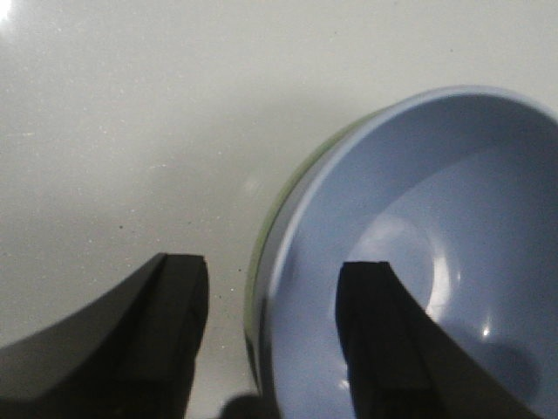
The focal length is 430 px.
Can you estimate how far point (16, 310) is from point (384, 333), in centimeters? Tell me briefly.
Roughly 15.5 centimetres.
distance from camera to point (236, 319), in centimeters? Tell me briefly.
Approximately 18.9 centimetres.
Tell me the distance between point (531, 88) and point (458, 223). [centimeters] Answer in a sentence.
They're about 8.5 centimetres apart.
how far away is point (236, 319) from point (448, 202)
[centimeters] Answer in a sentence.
That's roughly 10.4 centimetres.
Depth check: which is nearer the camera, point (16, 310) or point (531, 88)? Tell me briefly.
Point (16, 310), by the look of it.
